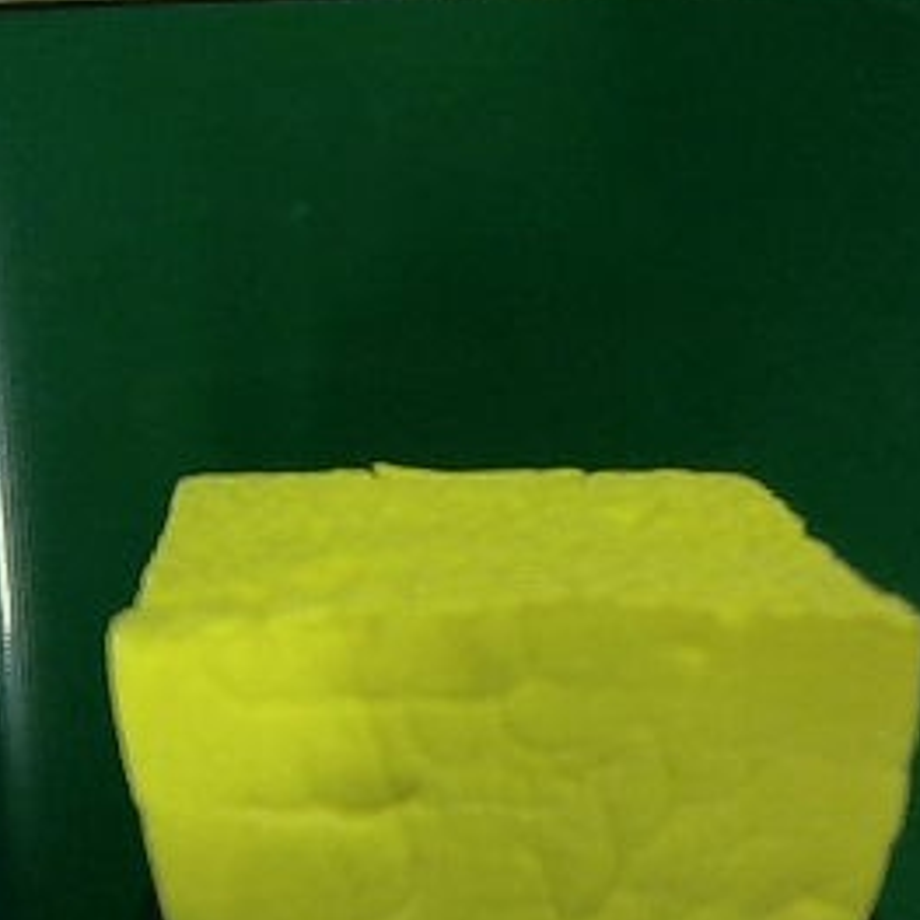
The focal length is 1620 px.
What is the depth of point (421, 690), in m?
0.12
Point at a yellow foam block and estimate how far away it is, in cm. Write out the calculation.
Location: (522, 764)
Endpoints: (141, 809), (900, 809)
Size in pixels = 900 - 141 = 759 px
Physical size: about 5.7 cm
Distance = focal length * physical size / size in pixels = 1620 * 5.7 / 759 = 12.2 cm
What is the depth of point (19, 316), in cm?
24.0
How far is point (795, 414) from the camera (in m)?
0.25
